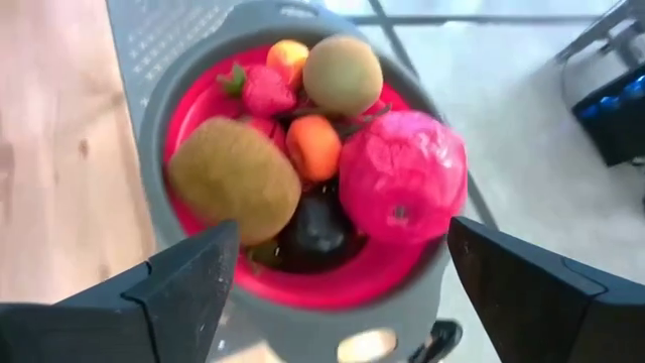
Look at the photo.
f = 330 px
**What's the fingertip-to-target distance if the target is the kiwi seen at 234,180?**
Approx. 7.8 cm.

